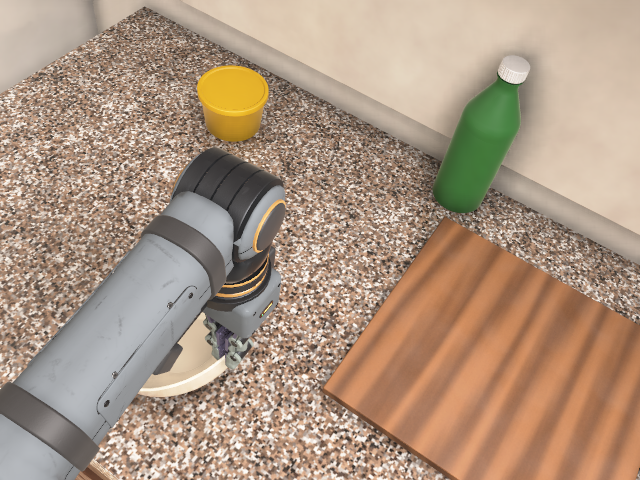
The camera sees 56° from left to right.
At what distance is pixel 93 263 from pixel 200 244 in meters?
0.44

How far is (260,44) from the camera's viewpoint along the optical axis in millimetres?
995

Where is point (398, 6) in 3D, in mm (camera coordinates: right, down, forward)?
(102, -305, 786)

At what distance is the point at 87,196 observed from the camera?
82.3cm

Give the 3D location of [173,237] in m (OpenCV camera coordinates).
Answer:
(-0.091, -0.002, 0.372)

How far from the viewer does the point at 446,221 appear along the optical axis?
854 millimetres

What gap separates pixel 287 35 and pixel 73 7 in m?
0.48

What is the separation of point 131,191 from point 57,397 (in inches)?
21.83

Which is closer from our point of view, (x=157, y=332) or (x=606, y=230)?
(x=157, y=332)

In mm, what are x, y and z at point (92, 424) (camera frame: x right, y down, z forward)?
(-124, 101, 329)

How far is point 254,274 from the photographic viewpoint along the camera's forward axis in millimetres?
471

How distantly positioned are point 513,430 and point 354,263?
28.3 cm

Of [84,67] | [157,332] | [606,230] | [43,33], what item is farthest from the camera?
[43,33]

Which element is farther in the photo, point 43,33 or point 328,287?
point 43,33

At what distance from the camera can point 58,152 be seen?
0.86 meters

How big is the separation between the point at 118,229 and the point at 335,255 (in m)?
0.29

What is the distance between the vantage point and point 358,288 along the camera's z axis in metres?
0.79

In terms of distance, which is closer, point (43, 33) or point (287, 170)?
point (287, 170)

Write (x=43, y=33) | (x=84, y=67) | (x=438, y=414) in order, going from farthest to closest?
1. (x=43, y=33)
2. (x=84, y=67)
3. (x=438, y=414)

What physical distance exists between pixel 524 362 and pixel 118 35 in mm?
834

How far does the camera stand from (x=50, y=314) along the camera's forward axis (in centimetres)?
71.3

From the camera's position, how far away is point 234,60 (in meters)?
1.03

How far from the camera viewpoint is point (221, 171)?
1.324 ft
